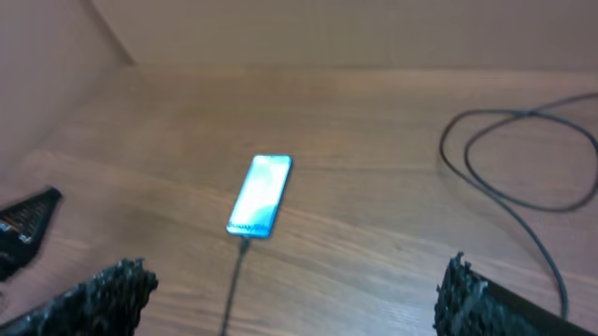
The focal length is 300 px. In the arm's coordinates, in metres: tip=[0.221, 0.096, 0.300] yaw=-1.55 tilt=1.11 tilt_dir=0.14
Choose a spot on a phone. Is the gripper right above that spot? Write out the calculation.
Phone: at (260, 195)
Spot straight below the gripper: below the picture
Gap right in the picture ≈ -0.141 m
Gap up in the picture ≈ 0.248 m
Picture right, in the arm's axes = (cos(yaw), sin(yaw)) = (cos(-1.55), sin(-1.55)) = (0.021, -1.000)
Picture up, in the arm's axes = (-sin(yaw), cos(yaw)) = (1.000, 0.021)
Move = gap right × picture right + gap up × picture up = -0.141 × (0.021, -1.000) + 0.248 × (1.000, 0.021) = (0.245, 0.146) m
Target = tip + move = (0.221, 0.096) + (0.245, 0.146) = (0.466, 0.242) m
Distance to move = √(0.245² + 0.146²) = 0.285 m
Lined up (within 0.02 m)? 0.285 ≥ 0.02, so no
